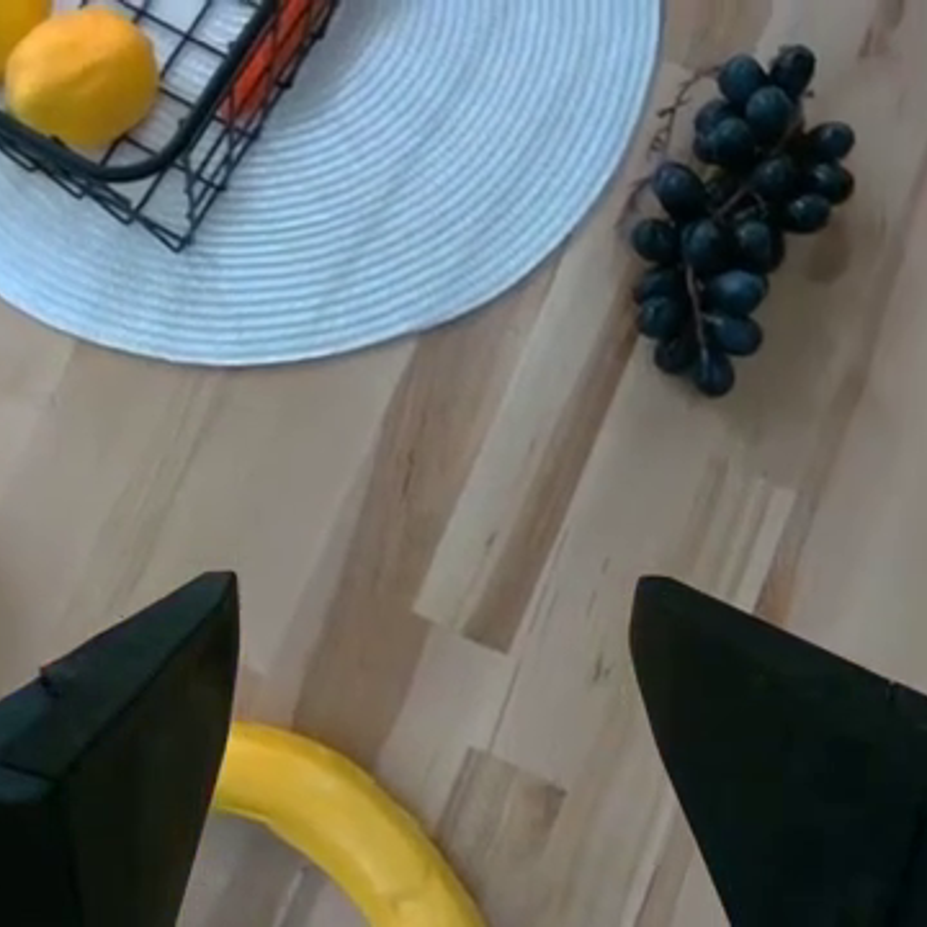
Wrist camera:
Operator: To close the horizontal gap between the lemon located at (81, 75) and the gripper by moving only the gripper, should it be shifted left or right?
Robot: left
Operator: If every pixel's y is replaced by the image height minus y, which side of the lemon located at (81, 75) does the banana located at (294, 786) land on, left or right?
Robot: right
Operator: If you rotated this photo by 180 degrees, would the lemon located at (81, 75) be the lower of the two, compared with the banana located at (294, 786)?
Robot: yes
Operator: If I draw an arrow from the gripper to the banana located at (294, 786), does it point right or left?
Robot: left
